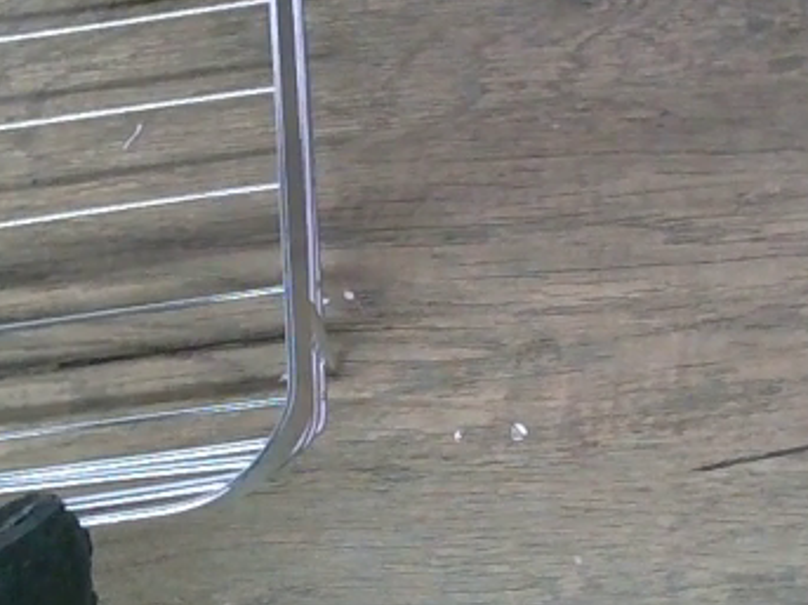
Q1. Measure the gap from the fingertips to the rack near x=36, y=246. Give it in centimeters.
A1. I estimate 24.2 cm.

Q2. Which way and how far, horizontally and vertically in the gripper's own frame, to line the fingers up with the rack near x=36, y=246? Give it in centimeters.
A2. It's 14.9 cm left and 5.6 cm down in the gripper's frame.

